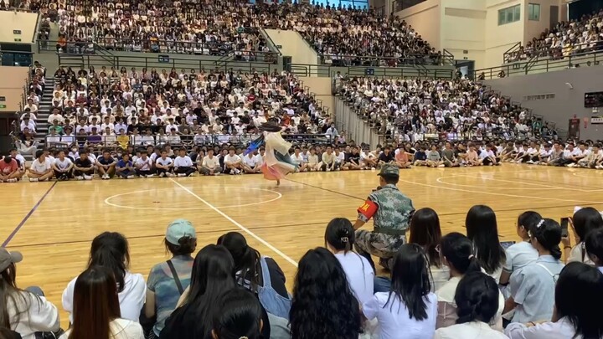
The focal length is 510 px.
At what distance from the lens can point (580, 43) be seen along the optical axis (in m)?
25.3

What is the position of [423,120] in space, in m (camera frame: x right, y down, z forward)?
(5.72, -2.28, 24.05)

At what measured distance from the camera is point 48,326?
2654mm

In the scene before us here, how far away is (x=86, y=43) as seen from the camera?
23391 mm

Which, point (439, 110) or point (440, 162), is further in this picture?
point (439, 110)

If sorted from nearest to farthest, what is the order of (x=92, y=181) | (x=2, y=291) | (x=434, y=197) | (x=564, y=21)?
1. (x=2, y=291)
2. (x=434, y=197)
3. (x=92, y=181)
4. (x=564, y=21)

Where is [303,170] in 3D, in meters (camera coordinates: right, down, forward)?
(0.07, 0.03, 17.61)

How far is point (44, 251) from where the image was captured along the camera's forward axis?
6102 mm

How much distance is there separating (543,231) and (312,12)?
32.7 meters

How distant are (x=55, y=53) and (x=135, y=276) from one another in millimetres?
23242

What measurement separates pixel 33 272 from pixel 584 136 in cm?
2521

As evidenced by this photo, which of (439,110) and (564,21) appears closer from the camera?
(439,110)

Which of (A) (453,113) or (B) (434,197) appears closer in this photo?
(B) (434,197)

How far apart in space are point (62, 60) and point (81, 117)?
6.45m

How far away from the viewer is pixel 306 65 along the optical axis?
27.5m

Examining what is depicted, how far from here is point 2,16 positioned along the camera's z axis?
23.9 m

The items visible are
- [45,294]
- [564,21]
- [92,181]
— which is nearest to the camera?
[45,294]

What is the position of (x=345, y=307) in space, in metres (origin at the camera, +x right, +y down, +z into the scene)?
(0.21, 0.67, 2.49)

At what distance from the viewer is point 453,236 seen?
301 centimetres

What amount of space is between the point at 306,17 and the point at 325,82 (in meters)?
8.17

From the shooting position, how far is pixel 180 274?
3070 millimetres

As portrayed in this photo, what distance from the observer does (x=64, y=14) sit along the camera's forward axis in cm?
2550

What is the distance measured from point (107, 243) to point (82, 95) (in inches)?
715
